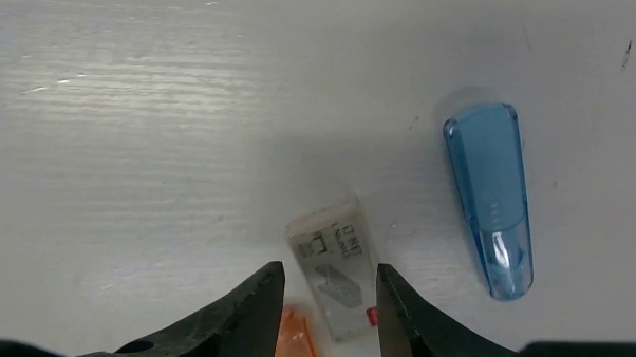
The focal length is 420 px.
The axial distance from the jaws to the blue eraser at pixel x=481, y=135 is 4 centimetres.
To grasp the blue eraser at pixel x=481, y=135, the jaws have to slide right.
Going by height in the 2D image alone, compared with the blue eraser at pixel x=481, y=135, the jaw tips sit lower.
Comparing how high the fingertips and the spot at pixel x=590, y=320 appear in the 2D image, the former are higher.
